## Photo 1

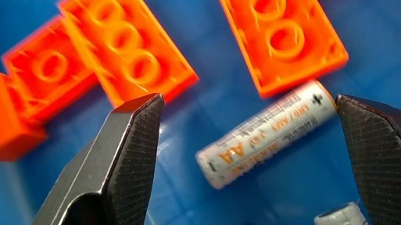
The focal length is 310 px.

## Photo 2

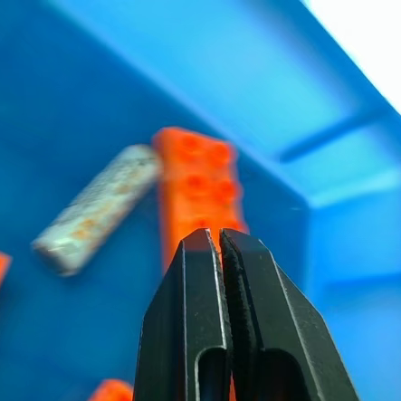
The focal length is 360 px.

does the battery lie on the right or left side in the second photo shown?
left
